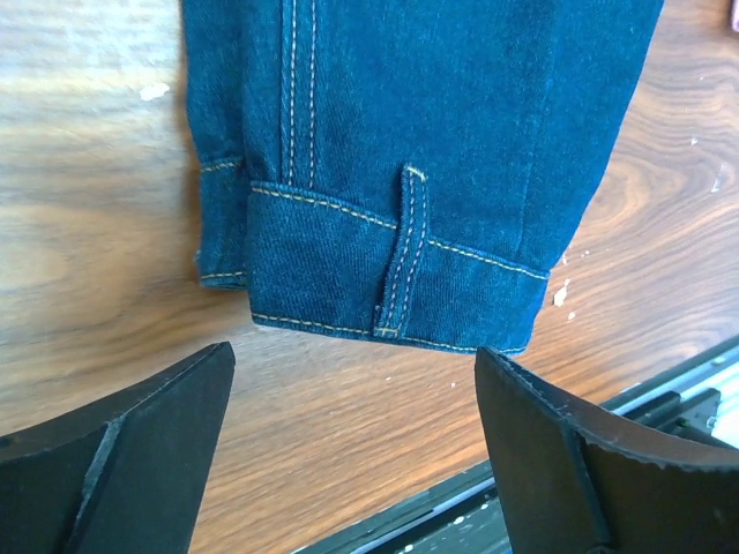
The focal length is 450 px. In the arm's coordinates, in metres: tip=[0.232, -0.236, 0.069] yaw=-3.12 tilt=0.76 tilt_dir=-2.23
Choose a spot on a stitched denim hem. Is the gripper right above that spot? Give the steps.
Stitched denim hem: at (393, 278)
Going straight down, the gripper lands at: (286, 303)
Gap right in the picture ≈ 0.016 m
Gap up in the picture ≈ 0.025 m
Picture right, in the arm's axes = (cos(yaw), sin(yaw)) = (cos(-3.12), sin(-3.12)) = (-1.000, -0.022)
Picture up, in the arm's axes = (-sin(yaw), cos(yaw)) = (0.022, -1.000)
Move = gap right · picture right + gap up · picture up = 0.016 · (-1.000, -0.022) + 0.025 · (0.022, -1.000) = (-0.015, -0.025) m
Target = tip + move = (0.232, -0.236) + (-0.015, -0.025) = (0.217, -0.261) m
Distance to move = √((-0.015)² + (-0.025)²) = 0.029 m
Lined up (within 0.02 m)? 0.029 ≥ 0.02, so no
